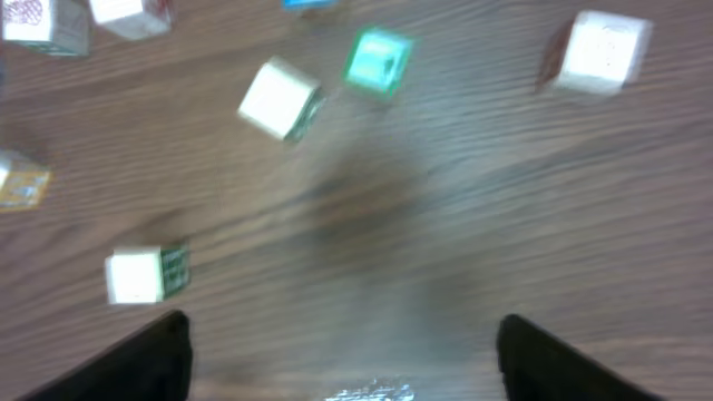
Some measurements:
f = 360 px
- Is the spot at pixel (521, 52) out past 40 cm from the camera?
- no
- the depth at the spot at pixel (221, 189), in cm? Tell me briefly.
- About 23.2 cm from the camera.
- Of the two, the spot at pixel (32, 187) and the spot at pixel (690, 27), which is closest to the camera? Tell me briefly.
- That would be the spot at pixel (690, 27).
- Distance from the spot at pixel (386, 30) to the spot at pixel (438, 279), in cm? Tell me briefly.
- Roughly 15.2 cm in a straight line.
